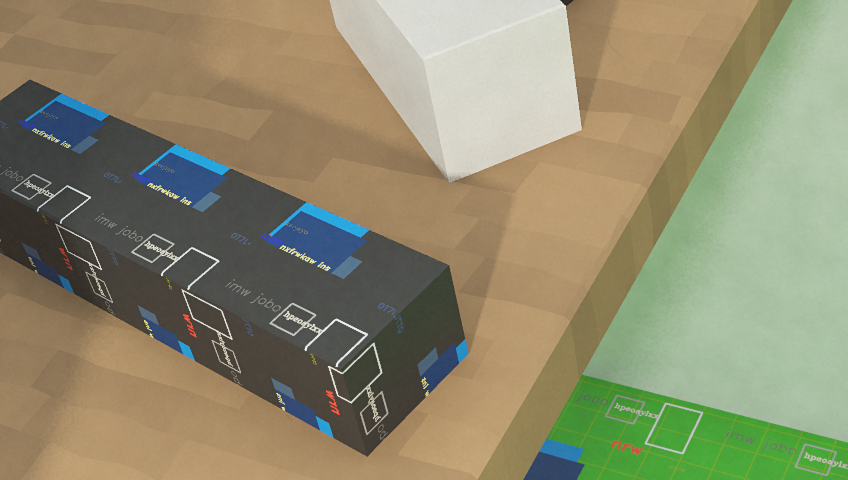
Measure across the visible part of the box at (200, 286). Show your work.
Actual size ~ 5.8 cm
Edges: (168, 345), (259, 181)
Apparent size = sqrt((259 - 168)**2 + (345 - 181)**2) = 188 px
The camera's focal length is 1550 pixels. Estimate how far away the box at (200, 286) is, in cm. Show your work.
Depth = focal length * actual size / apparent size = 1550 * 5.8 / 188 = 47.8 cm
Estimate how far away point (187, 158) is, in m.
0.495
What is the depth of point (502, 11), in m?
0.500
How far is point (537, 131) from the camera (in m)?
0.524
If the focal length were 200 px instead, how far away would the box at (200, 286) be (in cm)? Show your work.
Depth = focal length * actual size / apparent size = 200 * 5.8 / 188 = 6.2 cm
